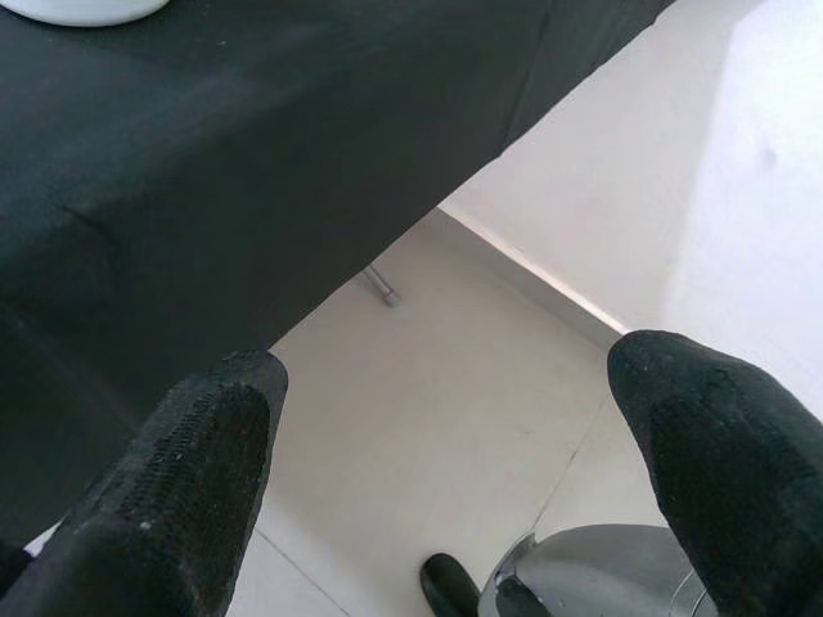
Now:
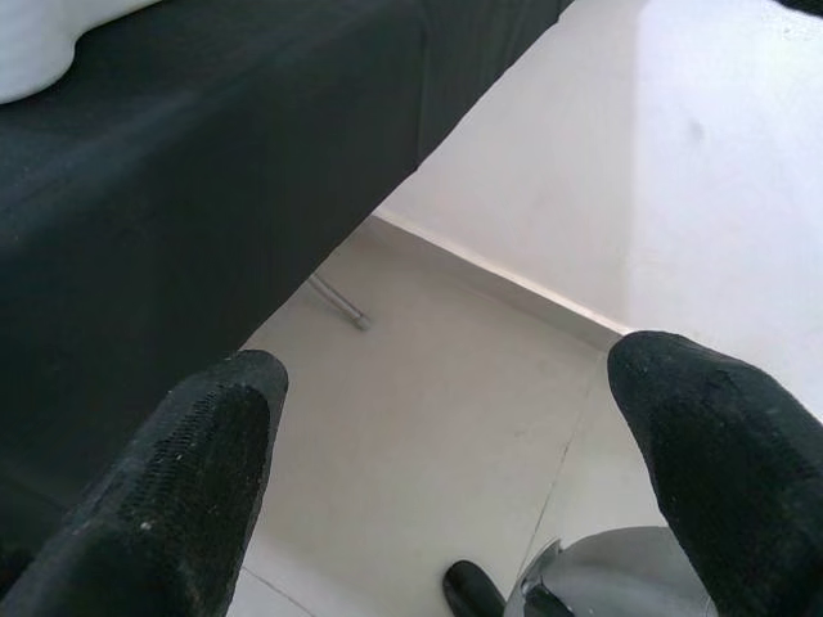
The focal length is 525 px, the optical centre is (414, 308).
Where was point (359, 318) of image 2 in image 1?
[389, 293]
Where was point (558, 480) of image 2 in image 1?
[562, 484]
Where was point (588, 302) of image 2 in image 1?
[620, 314]
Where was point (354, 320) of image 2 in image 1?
[383, 296]
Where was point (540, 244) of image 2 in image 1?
[583, 249]
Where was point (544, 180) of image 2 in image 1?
[599, 185]
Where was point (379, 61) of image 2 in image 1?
[494, 39]
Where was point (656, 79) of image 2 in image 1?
[737, 98]
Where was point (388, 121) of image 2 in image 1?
[487, 102]
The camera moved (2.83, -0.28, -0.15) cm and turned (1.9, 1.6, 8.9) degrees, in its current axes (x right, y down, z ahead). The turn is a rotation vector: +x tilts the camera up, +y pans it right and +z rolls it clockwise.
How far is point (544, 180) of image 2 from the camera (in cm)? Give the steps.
Same point in image 1: (599, 185)
Lens distortion: small
With the camera's turn undone = (599, 185) rotated by (-1.9, -1.6, -8.9) degrees = (562, 179)
Disparity in x = 562 - 544 = 18 px
Pixels from centre = 562 - 414 = 148 px
Depth = (focal length * move right - pixels from centre * move ahead) / disparity = (525 * 2.83 - 148 * (-0.15)) / 18 = (1485.75 - (-22.2)) / 18 = 1507.95 / 18 = 83.8 cm
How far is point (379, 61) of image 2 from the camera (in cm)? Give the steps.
Same point in image 1: (494, 39)
Lens distortion: small
With the camera's turn undone = (494, 39) rotated by (-1.9, -1.6, -8.9) degrees = (438, 53)
Disparity in x = 438 - 379 = 59 px
Pixels from centre = 438 - 414 = 24 px
Depth = (focal length * move right - pixels from centre * move ahead) / disparity = (525 * 2.83 - 24 * (-0.15)) / 59 = (1485.75 - (-3.6)) / 59 = 1489.35 / 59 = 25.2 cm
